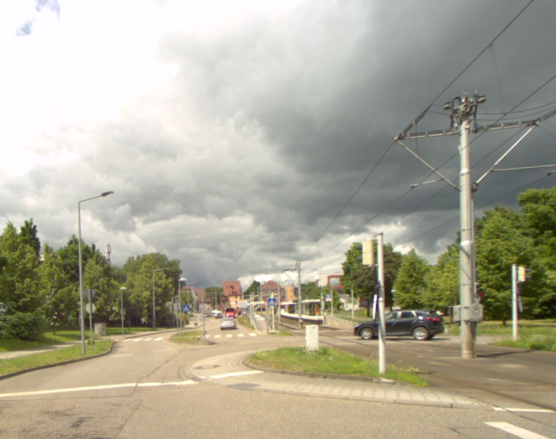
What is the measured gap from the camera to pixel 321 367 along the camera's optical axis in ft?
39.7

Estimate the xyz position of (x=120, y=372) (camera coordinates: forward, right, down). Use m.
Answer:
(14.03, -5.28, 5.05)

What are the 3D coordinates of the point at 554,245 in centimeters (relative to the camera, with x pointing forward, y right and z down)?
(4852, 2312, 311)

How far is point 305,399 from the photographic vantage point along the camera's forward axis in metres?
8.44

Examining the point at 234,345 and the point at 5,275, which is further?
the point at 5,275

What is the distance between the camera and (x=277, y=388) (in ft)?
31.6

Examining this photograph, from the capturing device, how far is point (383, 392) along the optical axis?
352 inches

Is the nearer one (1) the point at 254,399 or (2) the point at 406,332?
(1) the point at 254,399

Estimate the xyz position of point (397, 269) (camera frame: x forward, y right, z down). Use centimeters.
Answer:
(6690, 1494, 711)

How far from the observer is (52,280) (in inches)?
1438

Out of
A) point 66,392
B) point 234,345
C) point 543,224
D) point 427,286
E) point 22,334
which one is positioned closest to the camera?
point 66,392

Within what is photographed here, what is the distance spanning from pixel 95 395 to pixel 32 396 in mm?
1827

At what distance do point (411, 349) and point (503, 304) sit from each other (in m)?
25.1

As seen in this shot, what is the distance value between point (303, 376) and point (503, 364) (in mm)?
6004

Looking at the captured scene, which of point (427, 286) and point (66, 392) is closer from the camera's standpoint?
point (66, 392)

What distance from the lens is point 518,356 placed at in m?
16.0

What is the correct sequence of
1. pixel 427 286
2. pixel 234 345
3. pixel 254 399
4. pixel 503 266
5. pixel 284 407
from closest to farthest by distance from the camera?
pixel 284 407
pixel 254 399
pixel 234 345
pixel 503 266
pixel 427 286

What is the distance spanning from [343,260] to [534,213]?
3492 centimetres

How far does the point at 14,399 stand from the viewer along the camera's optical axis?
902cm

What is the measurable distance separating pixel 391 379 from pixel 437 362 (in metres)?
5.00

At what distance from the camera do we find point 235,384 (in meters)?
10.5

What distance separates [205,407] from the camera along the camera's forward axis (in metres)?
7.78

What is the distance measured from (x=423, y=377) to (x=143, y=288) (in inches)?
1986
